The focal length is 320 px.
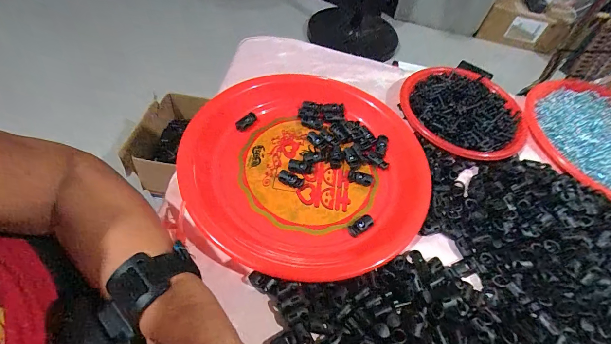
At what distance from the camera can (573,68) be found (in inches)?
29.90

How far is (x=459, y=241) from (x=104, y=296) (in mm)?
306

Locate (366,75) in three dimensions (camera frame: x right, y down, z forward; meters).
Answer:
(0.090, -0.142, 0.469)

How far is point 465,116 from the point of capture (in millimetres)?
392

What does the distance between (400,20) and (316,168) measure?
1.360 meters

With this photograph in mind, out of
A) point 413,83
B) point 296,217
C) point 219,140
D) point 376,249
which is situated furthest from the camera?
point 413,83

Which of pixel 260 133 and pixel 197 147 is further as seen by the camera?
pixel 260 133

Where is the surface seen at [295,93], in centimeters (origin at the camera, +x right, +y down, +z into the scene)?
(-1.3, -9.9, 39.9)

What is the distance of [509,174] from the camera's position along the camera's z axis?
35.7cm

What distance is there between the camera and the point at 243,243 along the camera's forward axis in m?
0.284

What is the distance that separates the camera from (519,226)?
307 mm

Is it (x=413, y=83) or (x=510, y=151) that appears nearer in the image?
(x=510, y=151)

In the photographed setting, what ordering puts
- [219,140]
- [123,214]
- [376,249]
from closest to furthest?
[123,214]
[376,249]
[219,140]

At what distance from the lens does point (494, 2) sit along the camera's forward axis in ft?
4.514

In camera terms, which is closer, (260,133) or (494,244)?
(494,244)

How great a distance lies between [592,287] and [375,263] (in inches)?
7.45

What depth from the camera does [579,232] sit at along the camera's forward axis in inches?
11.69

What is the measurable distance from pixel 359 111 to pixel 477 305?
0.241 m

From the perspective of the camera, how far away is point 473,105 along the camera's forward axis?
397 millimetres

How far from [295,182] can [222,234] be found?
0.093 m

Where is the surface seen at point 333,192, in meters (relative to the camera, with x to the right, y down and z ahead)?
(0.031, 0.022, 0.341)

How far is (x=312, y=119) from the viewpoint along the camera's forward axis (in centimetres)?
38.8

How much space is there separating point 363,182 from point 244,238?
14.1cm
